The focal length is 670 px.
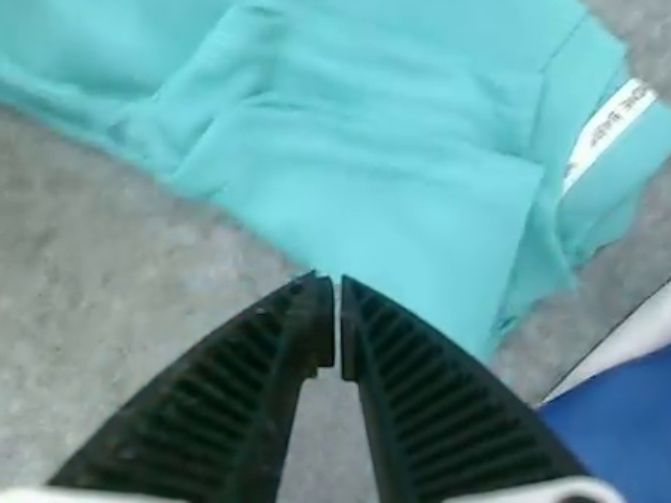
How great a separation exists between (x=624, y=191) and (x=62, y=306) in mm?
205

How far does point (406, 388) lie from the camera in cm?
10.3

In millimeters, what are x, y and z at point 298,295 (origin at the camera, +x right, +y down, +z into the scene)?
(-7, 8, 130)

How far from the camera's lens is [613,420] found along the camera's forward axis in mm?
215

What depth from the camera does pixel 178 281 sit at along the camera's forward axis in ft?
0.807

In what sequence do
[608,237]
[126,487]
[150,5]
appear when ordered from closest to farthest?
1. [126,487]
2. [150,5]
3. [608,237]

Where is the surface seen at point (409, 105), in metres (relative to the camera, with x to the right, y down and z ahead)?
(0.025, -0.050, 0.227)

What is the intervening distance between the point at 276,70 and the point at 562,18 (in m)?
0.099

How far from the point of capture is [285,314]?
0.402ft

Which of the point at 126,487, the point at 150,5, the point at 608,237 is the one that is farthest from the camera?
the point at 608,237

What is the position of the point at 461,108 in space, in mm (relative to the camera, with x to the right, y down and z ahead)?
(44, -50, 228)

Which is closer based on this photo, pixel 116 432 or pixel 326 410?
pixel 116 432

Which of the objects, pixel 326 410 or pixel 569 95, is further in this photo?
pixel 326 410

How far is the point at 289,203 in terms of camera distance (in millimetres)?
233

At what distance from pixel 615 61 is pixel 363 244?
0.356ft

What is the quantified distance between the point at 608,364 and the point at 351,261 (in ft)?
0.360

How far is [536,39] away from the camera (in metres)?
0.222

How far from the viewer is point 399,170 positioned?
23.0 centimetres

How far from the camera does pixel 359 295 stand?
12.9cm

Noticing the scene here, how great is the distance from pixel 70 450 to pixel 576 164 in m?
0.216

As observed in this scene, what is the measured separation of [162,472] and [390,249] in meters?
0.154

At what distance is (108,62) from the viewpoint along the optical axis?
0.718 ft

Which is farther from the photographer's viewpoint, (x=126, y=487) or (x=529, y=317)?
(x=529, y=317)
